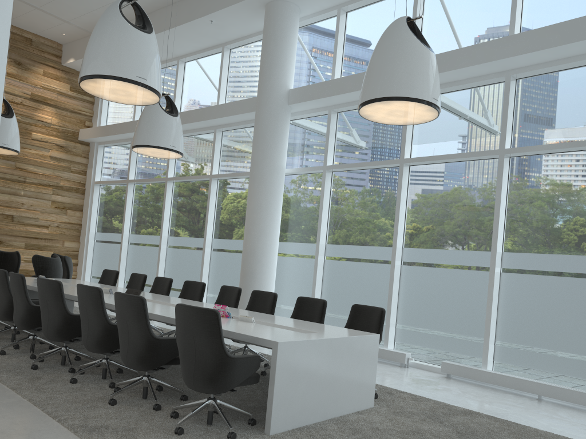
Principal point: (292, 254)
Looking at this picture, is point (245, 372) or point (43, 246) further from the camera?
point (43, 246)

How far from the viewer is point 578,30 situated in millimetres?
5999

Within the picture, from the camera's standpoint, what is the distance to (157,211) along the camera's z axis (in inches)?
496

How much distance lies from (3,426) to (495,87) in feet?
23.4

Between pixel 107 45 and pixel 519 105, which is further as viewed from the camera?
pixel 519 105

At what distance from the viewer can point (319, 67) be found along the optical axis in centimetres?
961

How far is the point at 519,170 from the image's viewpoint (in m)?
6.91

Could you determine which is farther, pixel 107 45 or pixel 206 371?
pixel 107 45

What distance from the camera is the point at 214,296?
11.1 metres

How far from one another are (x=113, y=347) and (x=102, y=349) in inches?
4.2

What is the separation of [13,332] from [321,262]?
4945mm

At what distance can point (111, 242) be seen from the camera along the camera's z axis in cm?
1367

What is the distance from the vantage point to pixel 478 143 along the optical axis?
7.35 meters

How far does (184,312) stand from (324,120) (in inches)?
254

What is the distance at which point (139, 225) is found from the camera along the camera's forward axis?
13.0 metres

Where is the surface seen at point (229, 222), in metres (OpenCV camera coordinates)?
(-1.36, -0.70, 10.94)

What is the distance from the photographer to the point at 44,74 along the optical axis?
1328 centimetres

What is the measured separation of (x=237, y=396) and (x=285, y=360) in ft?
3.91

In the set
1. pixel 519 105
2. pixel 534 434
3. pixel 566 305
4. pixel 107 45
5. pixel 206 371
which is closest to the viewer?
pixel 206 371

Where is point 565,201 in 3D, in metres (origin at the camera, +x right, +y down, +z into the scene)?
(3.47, -0.68, 6.45)

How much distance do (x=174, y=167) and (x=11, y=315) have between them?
662 centimetres

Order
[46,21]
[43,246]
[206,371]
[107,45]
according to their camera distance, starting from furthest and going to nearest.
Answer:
[43,246], [46,21], [107,45], [206,371]

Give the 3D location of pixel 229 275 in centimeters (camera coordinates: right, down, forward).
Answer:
(-135, 44, 1081)
